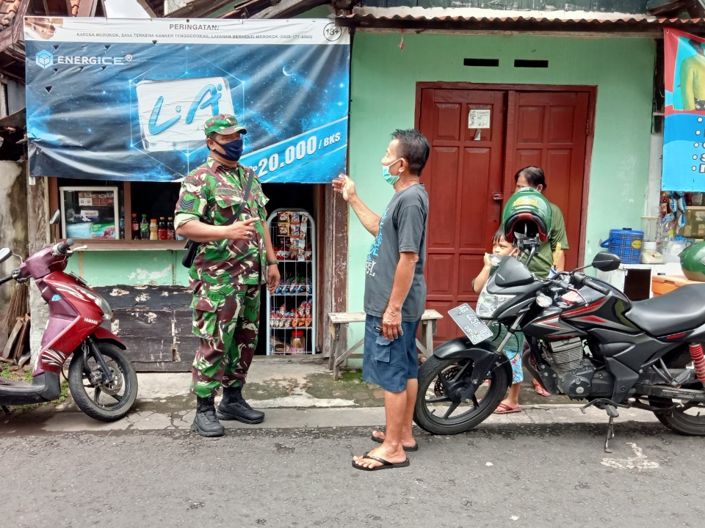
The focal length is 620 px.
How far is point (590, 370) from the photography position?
387cm

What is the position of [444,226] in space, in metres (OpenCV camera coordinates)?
(0.83, -0.34, 5.73)

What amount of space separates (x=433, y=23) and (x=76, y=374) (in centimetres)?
366

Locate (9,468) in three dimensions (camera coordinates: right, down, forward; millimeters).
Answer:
(-1946, 1163, 3399)

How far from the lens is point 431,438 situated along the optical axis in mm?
3980

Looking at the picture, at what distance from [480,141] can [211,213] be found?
113 inches

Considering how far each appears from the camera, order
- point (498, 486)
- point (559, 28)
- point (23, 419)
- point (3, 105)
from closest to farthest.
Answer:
point (498, 486), point (23, 419), point (559, 28), point (3, 105)

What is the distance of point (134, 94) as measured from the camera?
4.82 m

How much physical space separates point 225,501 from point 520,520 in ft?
4.79

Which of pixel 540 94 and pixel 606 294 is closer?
pixel 606 294

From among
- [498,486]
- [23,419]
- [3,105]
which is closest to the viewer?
[498,486]

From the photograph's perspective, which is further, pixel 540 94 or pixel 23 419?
pixel 540 94

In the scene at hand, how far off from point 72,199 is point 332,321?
8.48 feet

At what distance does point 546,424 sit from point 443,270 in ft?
6.11

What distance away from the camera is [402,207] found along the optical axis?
3357 millimetres

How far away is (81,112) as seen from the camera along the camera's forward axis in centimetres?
478

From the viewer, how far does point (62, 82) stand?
4.72 m

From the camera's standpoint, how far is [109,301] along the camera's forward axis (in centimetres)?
518

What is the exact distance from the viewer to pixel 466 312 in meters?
3.80

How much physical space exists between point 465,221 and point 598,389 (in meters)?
2.24

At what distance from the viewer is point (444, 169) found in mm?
5662

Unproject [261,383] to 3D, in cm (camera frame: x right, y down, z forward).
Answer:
(-75, 98, 505)

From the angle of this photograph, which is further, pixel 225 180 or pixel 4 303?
pixel 4 303
